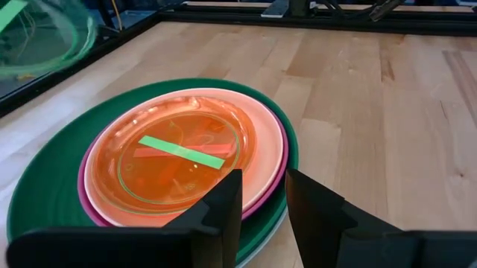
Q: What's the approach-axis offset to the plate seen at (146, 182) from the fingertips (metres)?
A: ~0.094 metres
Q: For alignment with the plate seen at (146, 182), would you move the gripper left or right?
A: left
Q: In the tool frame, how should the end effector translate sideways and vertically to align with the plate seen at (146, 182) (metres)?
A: left 0.096 metres, down 0.058 metres
